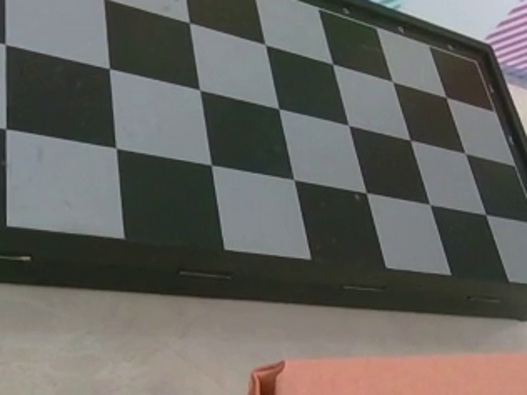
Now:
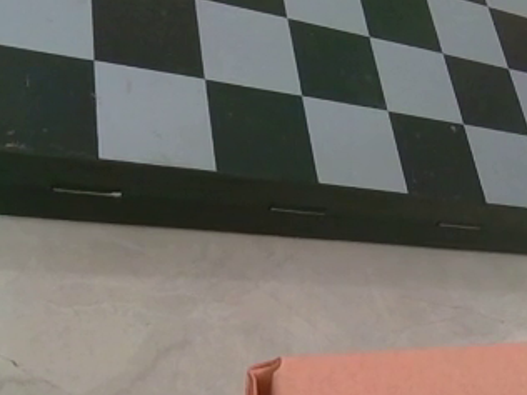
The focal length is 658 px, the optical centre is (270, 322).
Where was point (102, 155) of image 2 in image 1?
[10, 223]
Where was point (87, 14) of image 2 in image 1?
[1, 84]
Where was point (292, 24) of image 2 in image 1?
[205, 96]
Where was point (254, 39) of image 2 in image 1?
[167, 110]
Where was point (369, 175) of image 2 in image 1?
[274, 242]
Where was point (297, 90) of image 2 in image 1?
[207, 160]
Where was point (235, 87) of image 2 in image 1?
[147, 157]
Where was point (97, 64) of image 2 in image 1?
[9, 132]
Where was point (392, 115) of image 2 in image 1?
[298, 184]
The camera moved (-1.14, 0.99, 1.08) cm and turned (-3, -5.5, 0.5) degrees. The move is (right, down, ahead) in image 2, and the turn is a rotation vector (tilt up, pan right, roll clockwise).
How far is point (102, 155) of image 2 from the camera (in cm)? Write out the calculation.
In image 1: (10, 223)
Lens distortion: small
With the camera's turn undone = (10, 223) rotated by (3, 5.5, -0.5) degrees = (78, 193)
Parallax in y = 193 − 155 = 38 px
Pixels from centre = 193 − 322 = -129 px
Depth = (focal length × move down − pixels from centre × move ahead) / parallax = (658 × 0.99 − (-129) × 1.08) / 38 = (651.42 − (-139.32)) / 38 = 790.74 / 38 = 20.8 cm
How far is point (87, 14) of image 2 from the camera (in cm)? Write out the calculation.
In image 1: (1, 84)
Lens distortion: small
With the camera's turn undone = (1, 84) rotated by (3, 5.5, -0.5) degrees = (65, 55)
Parallax in y = 55 − 14 = 41 px
Pixels from centre = 55 − 322 = -267 px
Depth = (focal length × move down − pixels from centre × move ahead) / parallax = (658 × 0.99 − (-267) × 1.08) / 41 = (651.42 − (-288.36)) / 41 = 939.78 / 41 = 22.9 cm
